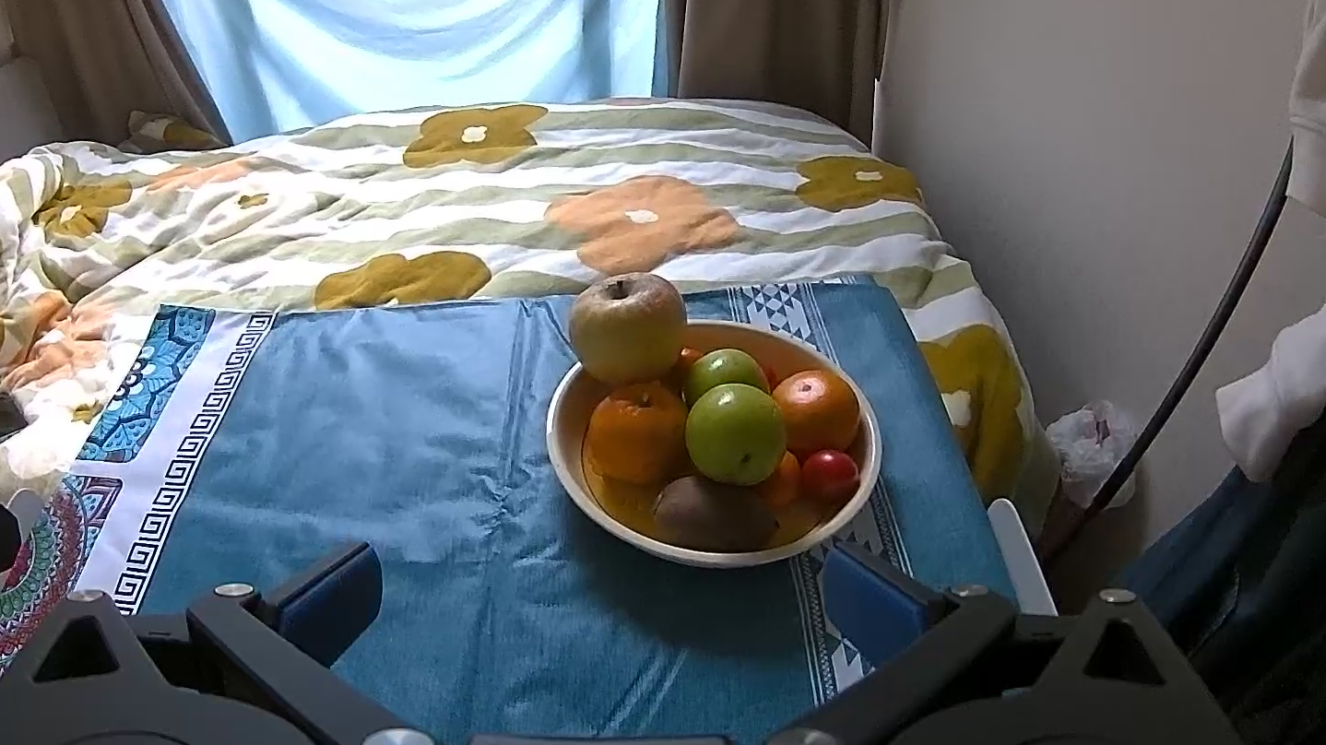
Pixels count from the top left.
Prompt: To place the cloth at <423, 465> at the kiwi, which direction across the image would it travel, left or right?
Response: right

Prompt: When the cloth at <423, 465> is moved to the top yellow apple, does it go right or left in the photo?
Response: right

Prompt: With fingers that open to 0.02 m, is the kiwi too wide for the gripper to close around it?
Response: yes

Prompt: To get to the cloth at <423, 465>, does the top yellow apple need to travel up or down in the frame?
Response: down

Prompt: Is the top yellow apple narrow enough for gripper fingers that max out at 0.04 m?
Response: no

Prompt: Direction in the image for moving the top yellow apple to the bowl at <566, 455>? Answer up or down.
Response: down

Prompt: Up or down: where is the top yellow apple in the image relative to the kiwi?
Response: up

